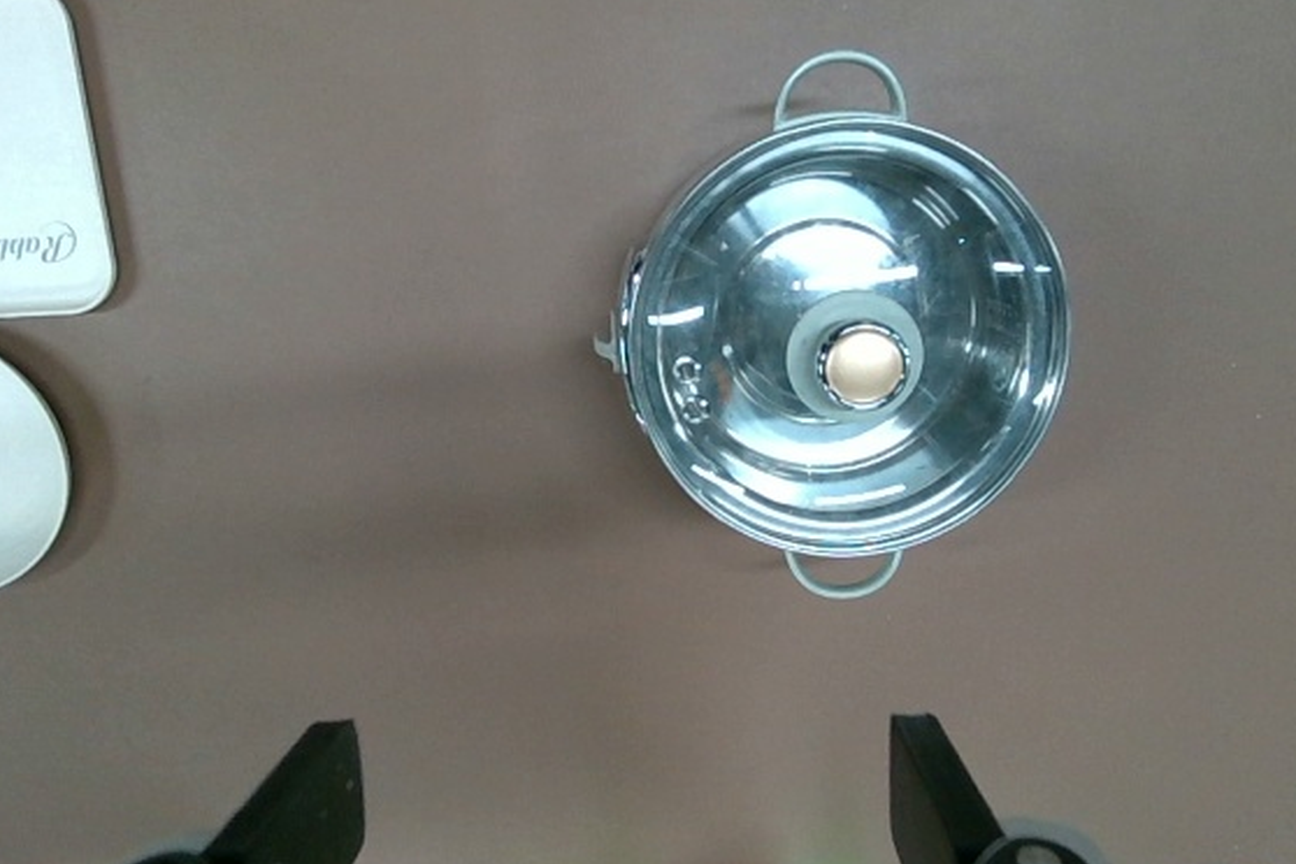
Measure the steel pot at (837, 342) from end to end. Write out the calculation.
Real span ≈ 24.7 cm
Edges: (694, 499), (1000, 172)
Span in pixels = √((1000 − 694)² + (499 − 172)²) = 448 px
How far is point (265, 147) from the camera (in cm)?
59.8
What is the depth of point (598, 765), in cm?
69.3
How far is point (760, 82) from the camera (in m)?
0.585
